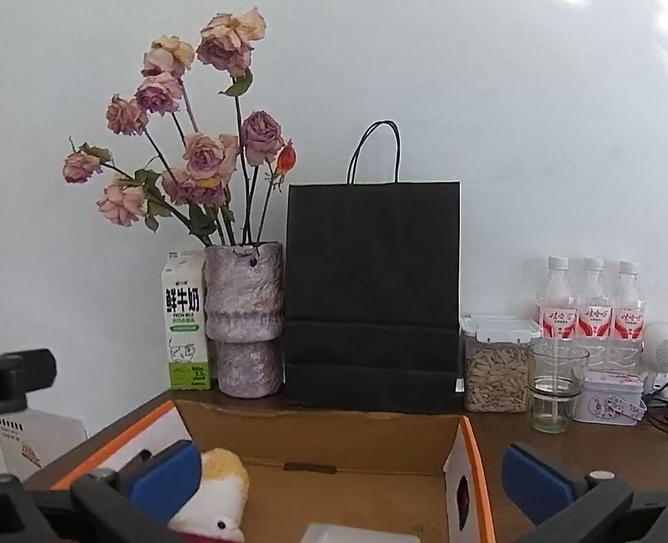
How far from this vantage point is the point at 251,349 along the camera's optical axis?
0.71 meters

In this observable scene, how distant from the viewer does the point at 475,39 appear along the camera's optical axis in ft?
2.25

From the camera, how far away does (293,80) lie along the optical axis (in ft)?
2.50

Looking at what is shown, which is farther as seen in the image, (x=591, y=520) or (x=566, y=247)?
(x=566, y=247)

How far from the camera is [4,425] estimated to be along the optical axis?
103.2cm

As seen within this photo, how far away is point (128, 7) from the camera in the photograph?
83.3cm

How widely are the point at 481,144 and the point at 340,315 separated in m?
0.35

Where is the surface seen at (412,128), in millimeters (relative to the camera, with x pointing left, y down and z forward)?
(-124, -235, 722)

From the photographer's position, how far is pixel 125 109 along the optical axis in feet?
2.01

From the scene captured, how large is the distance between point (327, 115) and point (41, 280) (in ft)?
2.47

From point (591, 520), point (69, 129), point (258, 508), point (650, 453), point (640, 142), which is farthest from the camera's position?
point (69, 129)

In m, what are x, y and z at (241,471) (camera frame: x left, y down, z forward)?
(0.085, 0.177, 0.382)

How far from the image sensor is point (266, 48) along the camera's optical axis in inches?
30.24

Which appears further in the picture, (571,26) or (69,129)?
(69,129)

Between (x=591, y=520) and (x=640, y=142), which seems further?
(x=640, y=142)

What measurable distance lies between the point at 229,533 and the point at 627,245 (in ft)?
2.31

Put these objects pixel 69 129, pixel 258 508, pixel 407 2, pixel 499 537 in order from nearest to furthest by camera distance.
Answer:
pixel 499 537 → pixel 258 508 → pixel 407 2 → pixel 69 129

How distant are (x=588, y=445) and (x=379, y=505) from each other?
296 millimetres

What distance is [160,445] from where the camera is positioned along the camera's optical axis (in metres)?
0.44

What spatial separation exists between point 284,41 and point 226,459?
0.69m

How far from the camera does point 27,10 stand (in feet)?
3.00

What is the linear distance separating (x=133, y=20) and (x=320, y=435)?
3.000ft

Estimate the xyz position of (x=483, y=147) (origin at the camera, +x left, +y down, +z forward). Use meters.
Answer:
(-0.235, -0.204, 0.697)
